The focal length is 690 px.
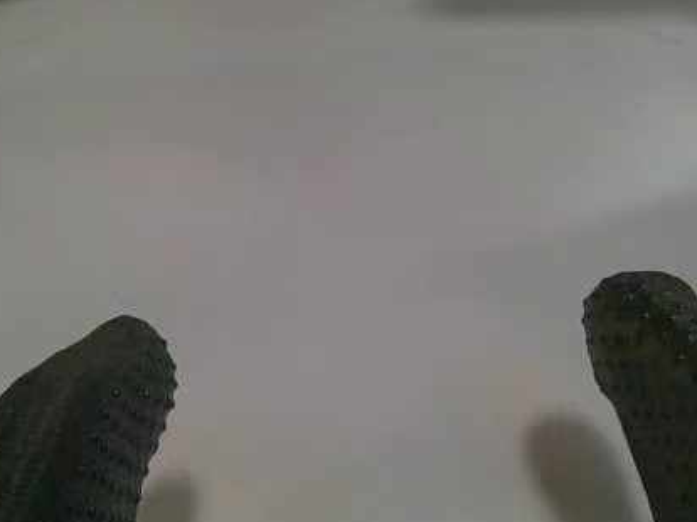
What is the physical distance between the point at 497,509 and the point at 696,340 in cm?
4.5

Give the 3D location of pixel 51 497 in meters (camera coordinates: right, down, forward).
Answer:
(-0.028, 0.023, 0.063)

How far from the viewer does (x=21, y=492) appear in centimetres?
6.1

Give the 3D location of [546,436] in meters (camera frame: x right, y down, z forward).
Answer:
(0.033, 0.030, 0.116)

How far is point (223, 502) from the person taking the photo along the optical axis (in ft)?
0.38

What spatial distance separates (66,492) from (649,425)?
0.07 meters

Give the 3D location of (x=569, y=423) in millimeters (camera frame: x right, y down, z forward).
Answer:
(38, 28, 117)

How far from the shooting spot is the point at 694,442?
0.254 feet

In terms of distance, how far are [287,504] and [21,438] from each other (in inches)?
2.26

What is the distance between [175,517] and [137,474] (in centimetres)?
3.3

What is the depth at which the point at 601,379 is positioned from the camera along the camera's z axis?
109 mm

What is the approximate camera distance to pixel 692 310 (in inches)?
3.26

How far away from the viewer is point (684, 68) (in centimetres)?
21.1

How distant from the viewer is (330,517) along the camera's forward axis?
0.360 feet

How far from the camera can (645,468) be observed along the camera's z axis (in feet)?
0.30

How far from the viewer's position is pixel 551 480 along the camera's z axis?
4.30 inches
